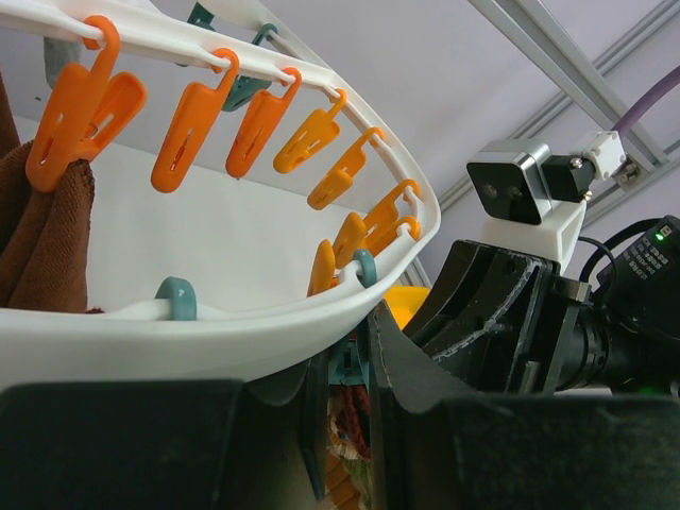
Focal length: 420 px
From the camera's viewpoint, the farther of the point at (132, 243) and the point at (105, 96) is the point at (132, 243).
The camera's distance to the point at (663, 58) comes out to 0.785 meters.
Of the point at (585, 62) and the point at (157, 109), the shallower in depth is the point at (585, 62).
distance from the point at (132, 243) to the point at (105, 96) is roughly 0.428 meters
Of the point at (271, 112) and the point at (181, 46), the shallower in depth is the point at (181, 46).
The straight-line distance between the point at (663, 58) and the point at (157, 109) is 0.919 meters.
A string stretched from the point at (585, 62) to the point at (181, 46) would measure 0.356 meters.
